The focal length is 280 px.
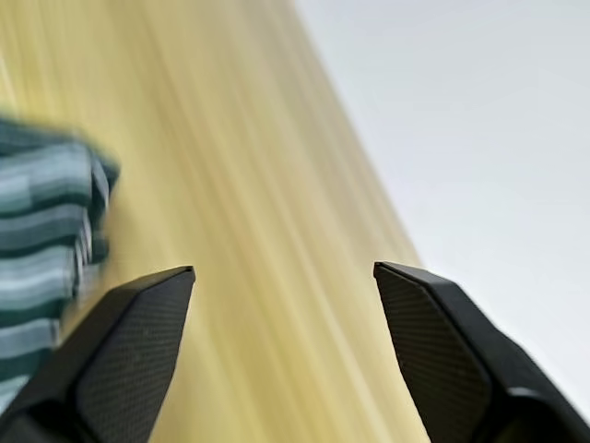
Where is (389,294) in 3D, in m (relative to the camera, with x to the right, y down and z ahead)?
(0.031, 0.019, 0.090)

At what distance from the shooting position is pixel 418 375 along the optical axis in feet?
0.24

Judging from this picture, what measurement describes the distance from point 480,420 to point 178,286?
8.2cm

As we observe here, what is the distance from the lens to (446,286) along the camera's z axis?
6.8 centimetres

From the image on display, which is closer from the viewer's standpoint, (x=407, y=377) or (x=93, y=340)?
(x=93, y=340)

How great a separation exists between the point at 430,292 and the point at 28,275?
16.5cm

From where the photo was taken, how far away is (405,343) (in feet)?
0.26

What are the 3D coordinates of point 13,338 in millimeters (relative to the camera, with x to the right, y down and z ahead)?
(-122, 44, 119)

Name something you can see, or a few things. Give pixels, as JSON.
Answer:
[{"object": "shirt", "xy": [42, 211]}]

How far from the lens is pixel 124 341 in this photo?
61 mm

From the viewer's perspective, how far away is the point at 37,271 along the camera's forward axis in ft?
0.42

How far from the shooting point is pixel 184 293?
0.09 meters

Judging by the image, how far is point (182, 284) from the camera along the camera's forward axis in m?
0.09

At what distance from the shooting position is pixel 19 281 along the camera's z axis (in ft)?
0.41

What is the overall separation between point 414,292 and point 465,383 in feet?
0.07

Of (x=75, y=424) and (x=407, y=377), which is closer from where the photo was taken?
(x=75, y=424)

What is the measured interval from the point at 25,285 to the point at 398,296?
159mm
